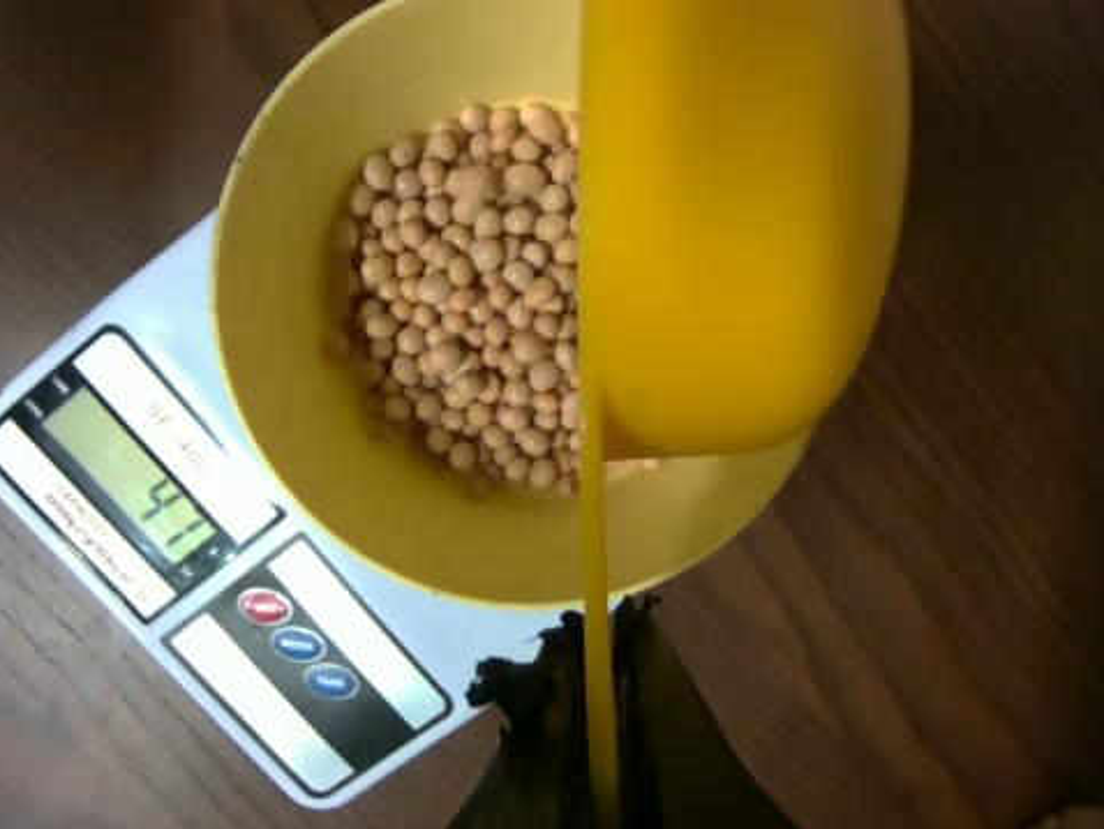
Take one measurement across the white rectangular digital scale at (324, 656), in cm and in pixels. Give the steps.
Physical span ≈ 15.1 cm
Opposite edges: (77, 325), (438, 739)
Span in the image = √((438 − 77)² + (739 − 325)²) = 549 px
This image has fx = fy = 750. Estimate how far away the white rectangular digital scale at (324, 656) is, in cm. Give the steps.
Depth = focal length × physical span ÷ span in the image = 750 × 15.1 ÷ 549 = 20.6 cm
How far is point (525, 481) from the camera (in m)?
0.182
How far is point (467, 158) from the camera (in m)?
0.168
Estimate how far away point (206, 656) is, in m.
0.214
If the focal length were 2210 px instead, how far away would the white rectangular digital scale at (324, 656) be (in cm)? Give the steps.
Depth = focal length × physical span ÷ span in the image = 2210 × 15.1 ÷ 549 = 60.8 cm
